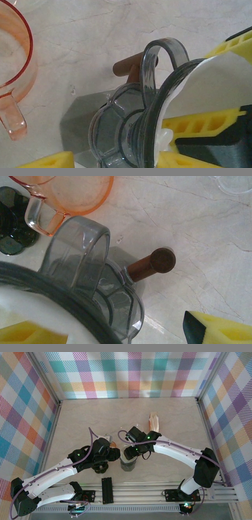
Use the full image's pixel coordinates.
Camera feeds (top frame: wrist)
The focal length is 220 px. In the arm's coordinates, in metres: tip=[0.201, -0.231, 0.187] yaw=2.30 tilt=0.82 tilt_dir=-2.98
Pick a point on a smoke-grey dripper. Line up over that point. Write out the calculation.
Smoke-grey dripper: at (122, 141)
Going straight down, the gripper lands at: (39, 142)
Error right in the picture: about 0.045 m
Error up in the picture: about 0.004 m
Picture right, in the arm's axes = (cos(yaw), sin(yaw)) = (cos(2.30), sin(2.30)) = (-0.666, 0.746)
Picture up, in the arm's axes = (-sin(yaw), cos(yaw)) = (-0.746, -0.666)
Move = error right * picture right + error up * picture up = 0.045 * (-0.666, 0.746) + 0.004 * (-0.746, -0.666) = (-0.033, 0.031) m
Target = tip + move = (0.201, -0.231) + (-0.033, 0.031) = (0.168, -0.200) m
Distance to move = sqrt((-0.033)^2 + 0.031^2) = 0.045 m
Lined up before the move (within 0.02 m)? 0.045 >= 0.02, so no
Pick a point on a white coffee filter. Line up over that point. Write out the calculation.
White coffee filter: at (216, 86)
Going straight down, the gripper lands at: (39, 142)
Error right in the picture: about 0.068 m
Error up in the picture: about 0.039 m
Picture right, in the arm's axes = (cos(yaw), sin(yaw)) = (cos(2.30), sin(2.30)) = (-0.666, 0.746)
Picture up, in the arm's axes = (-sin(yaw), cos(yaw)) = (-0.746, -0.666)
Move = error right * picture right + error up * picture up = 0.068 * (-0.666, 0.746) + 0.039 * (-0.746, -0.666) = (-0.074, 0.025) m
Target = tip + move = (0.201, -0.231) + (-0.074, 0.025) = (0.127, -0.206) m
Distance to move = sqrt((-0.074)^2 + 0.025^2) = 0.078 m
Lined up before the move (within 0.02 m)? 0.078 >= 0.02, so no
